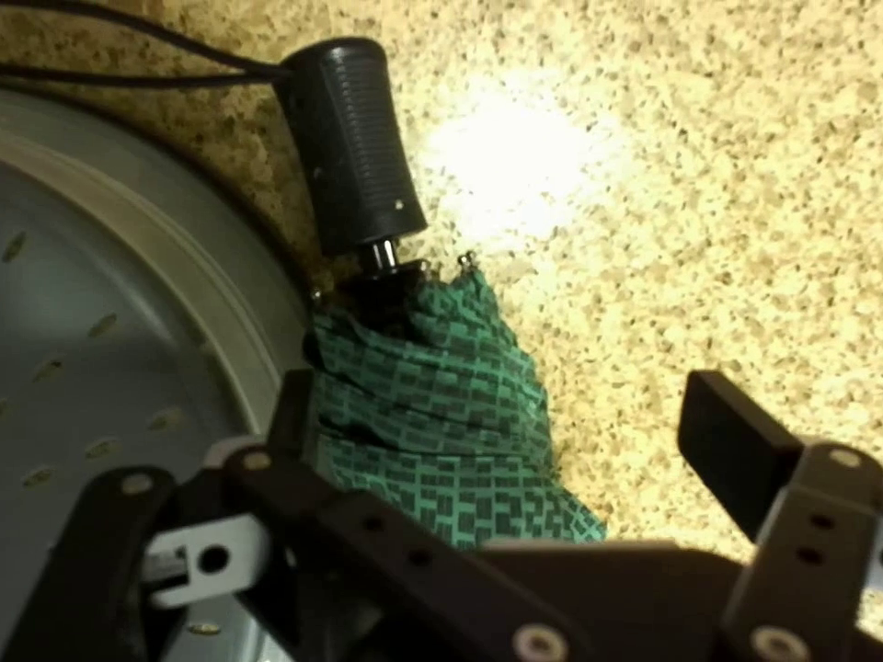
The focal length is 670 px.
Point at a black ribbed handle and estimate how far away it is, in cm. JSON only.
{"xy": [334, 90], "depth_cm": 18.5}
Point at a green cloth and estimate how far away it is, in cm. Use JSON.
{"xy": [432, 401], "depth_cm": 18.6}
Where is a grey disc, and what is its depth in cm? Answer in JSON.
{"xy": [44, 300], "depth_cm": 14.4}
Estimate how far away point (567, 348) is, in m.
0.24
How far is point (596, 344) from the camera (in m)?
0.24
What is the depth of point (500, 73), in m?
0.23
